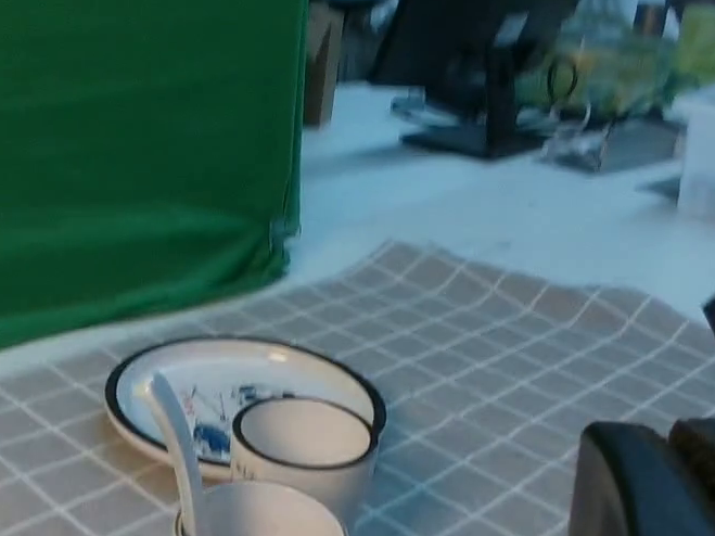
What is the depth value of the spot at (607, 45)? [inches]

80.4in

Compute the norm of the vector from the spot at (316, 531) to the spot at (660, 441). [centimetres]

33.0cm

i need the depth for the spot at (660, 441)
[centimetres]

11.1cm

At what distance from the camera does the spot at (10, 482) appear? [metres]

0.567m

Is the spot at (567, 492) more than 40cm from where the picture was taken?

Yes

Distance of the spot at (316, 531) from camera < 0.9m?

Yes

